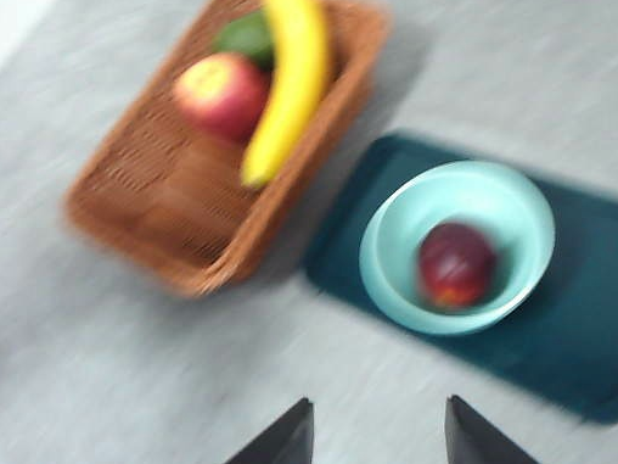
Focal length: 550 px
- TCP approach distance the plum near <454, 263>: 23.4 centimetres.
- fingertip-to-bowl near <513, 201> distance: 28.8 centimetres.
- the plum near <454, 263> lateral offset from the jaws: 5.0 centimetres to the right.
